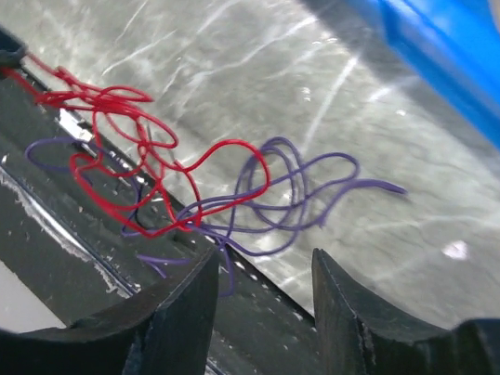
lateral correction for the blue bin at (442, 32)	Right
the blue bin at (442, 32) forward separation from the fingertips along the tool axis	32 mm
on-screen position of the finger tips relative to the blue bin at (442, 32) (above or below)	Below
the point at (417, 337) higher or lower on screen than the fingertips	Lower
